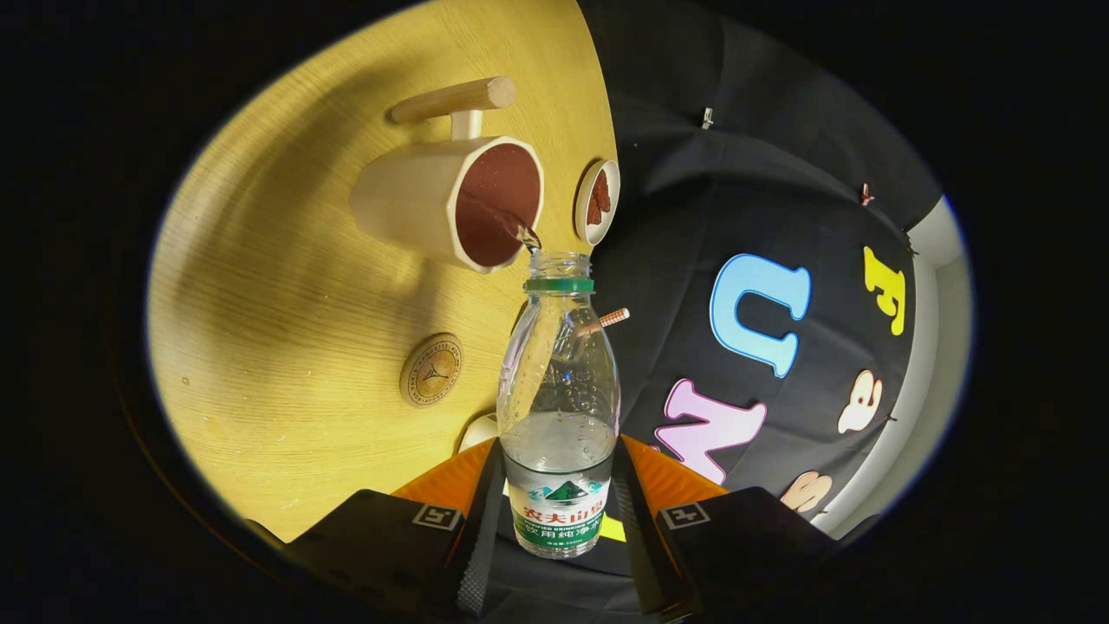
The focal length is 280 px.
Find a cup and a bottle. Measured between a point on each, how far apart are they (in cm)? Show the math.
Cup: at (450, 201), depth ~ 9.7 cm
Bottle: at (559, 407), depth ~ 11.0 cm
Gap in the image plane ~ 10.4 cm
Depth gap = 11.0 - 9.7 = 1.3 cm
Straight-line distance = sqrt(gap in the image plane**2 + depth gap**2) = sqrt(10.4**2 + 1.3**2) = 10.5 cm
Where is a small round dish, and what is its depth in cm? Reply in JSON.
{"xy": [598, 201], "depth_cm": 56.1}
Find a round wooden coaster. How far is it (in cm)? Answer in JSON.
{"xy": [431, 370], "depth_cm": 26.5}
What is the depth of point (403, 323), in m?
0.219
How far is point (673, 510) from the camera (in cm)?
6.8
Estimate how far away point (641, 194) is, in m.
0.763
